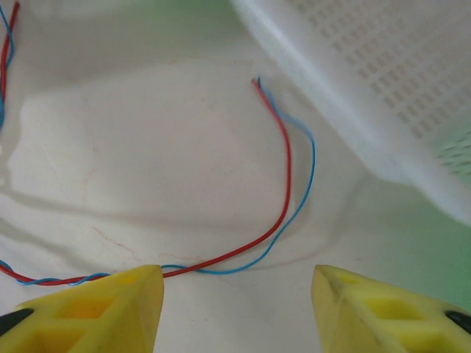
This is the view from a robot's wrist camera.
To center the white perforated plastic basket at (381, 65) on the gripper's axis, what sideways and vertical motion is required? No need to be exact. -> You'd move 5 in to the right and 2 in up.
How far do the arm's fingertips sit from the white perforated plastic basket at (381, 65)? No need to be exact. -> 9 in, roughly.
